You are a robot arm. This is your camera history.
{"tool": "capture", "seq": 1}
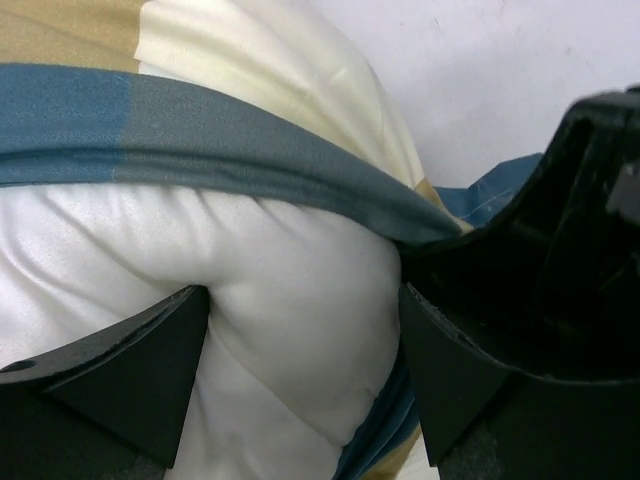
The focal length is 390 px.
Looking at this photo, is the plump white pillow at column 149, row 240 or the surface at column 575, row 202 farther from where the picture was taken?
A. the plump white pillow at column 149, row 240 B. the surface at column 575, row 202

A.

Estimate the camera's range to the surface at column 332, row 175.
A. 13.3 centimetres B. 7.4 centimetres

A.

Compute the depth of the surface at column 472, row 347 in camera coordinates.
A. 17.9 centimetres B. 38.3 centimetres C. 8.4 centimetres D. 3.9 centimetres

C.

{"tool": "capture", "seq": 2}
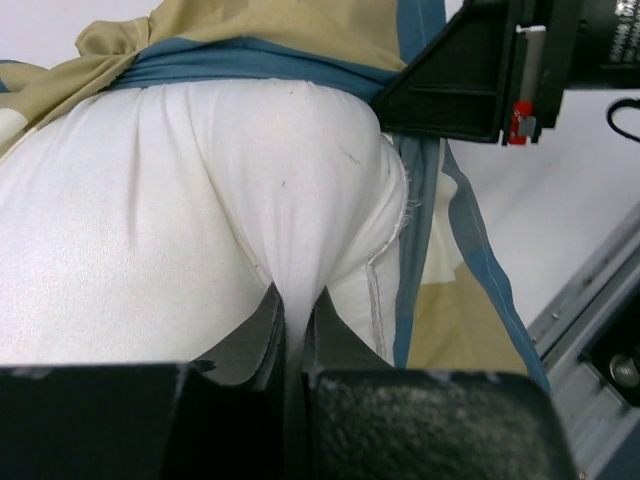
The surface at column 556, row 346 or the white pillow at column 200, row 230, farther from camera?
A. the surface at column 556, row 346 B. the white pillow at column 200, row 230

A.

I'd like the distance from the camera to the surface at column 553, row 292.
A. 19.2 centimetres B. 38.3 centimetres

B.

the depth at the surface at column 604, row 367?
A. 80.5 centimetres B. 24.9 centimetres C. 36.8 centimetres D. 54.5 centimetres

C.

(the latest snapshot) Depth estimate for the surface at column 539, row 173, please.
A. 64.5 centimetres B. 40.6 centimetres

B.

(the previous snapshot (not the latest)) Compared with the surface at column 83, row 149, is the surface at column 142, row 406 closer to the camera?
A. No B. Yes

B.

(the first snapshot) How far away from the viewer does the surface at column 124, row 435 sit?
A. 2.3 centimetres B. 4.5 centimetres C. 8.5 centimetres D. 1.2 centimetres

C.

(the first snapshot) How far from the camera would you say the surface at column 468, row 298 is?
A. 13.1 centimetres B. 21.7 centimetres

A.

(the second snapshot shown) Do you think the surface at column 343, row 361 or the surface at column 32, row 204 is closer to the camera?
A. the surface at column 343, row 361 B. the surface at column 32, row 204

A.

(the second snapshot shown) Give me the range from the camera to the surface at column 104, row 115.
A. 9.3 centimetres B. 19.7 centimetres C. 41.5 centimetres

B.

